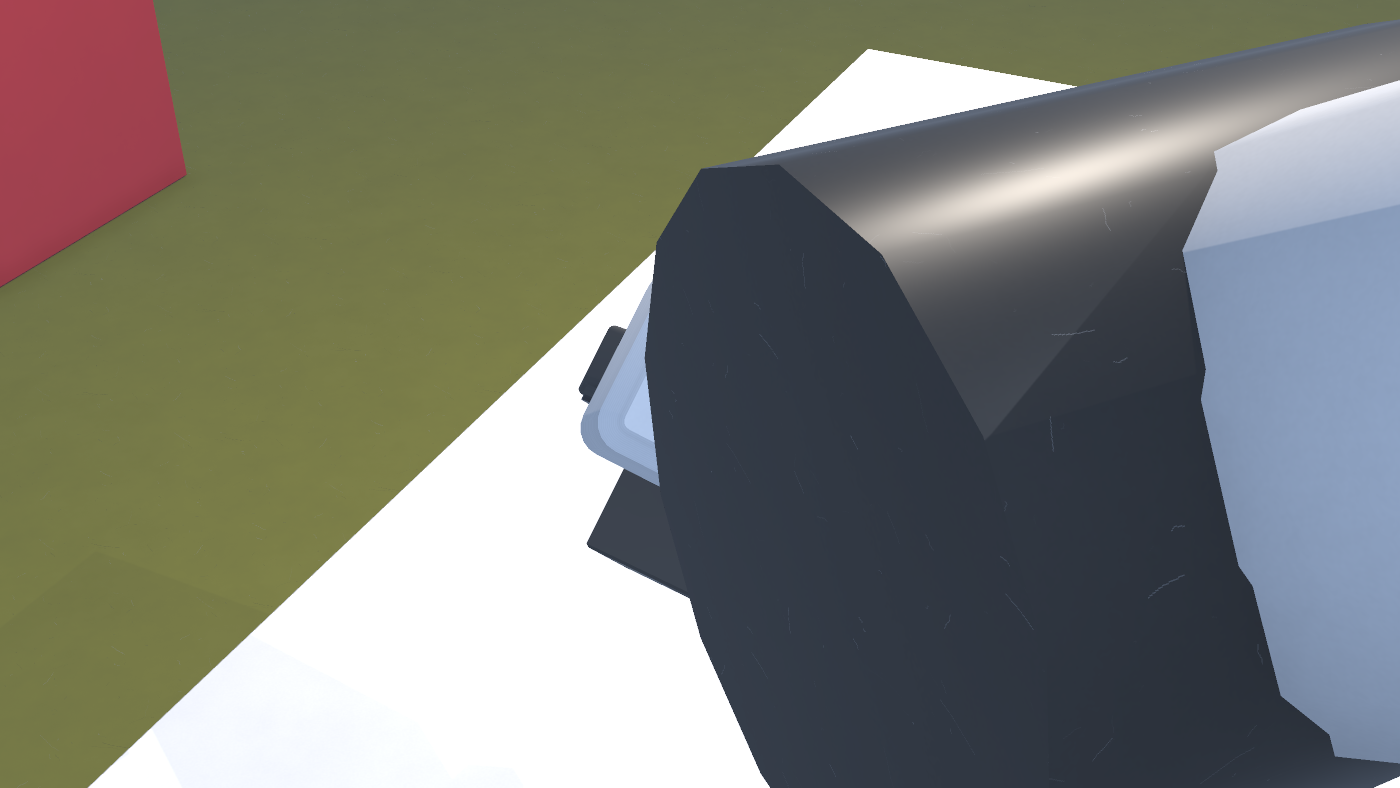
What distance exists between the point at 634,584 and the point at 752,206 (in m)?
0.425

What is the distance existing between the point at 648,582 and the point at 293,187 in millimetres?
1878

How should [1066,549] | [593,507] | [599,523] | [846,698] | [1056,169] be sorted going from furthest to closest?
1. [593,507]
2. [599,523]
3. [846,698]
4. [1056,169]
5. [1066,549]

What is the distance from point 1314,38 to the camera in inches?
9.29

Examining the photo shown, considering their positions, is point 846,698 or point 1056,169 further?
point 846,698

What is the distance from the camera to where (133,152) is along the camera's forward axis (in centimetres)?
228.8

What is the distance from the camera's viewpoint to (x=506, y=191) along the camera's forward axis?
2.356m

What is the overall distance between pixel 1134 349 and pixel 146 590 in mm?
1600

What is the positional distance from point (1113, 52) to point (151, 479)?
1.734m

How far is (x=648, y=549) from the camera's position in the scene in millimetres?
461

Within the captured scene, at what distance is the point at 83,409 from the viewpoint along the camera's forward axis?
6.260ft

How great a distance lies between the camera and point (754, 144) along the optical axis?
2.480 metres

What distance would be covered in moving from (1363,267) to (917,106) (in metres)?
0.819

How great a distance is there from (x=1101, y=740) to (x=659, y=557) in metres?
0.295

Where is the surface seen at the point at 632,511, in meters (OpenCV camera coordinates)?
(-0.019, 0.033, 0.466)

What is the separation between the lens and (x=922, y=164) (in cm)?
18.9

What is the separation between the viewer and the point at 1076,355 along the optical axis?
17.0cm

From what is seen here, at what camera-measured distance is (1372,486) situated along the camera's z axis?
0.512ft

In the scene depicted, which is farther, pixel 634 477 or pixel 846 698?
pixel 634 477

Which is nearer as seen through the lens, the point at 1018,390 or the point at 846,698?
the point at 1018,390

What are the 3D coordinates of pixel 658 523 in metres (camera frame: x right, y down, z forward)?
(-0.012, 0.036, 0.462)

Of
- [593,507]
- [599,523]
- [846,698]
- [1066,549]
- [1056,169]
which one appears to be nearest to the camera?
[1066,549]

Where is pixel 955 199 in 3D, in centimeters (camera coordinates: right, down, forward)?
(2.8, -2.1, 18.2)
